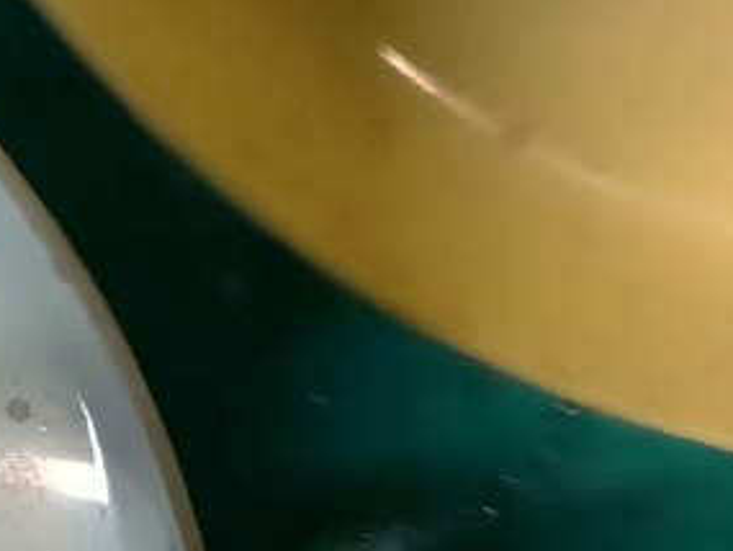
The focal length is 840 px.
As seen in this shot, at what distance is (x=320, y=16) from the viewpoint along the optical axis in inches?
3.14

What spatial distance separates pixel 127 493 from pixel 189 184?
0.038 m

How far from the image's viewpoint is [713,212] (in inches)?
3.46

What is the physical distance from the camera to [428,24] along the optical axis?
0.264ft

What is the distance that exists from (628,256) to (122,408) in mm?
55

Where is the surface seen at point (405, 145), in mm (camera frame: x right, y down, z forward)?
(3, -12, 84)

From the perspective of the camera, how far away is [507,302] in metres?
0.086

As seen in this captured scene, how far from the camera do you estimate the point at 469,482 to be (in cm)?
9.9

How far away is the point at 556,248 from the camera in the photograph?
8.7 centimetres

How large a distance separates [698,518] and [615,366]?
1.08 inches

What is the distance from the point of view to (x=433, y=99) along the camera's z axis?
3.27 inches

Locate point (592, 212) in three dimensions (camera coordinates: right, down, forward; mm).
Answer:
(21, -6, 87)

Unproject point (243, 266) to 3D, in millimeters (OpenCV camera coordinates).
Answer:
(-13, -1, 88)

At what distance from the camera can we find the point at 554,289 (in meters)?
0.087

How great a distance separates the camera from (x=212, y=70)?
0.080 metres

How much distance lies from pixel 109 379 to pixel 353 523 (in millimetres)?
34
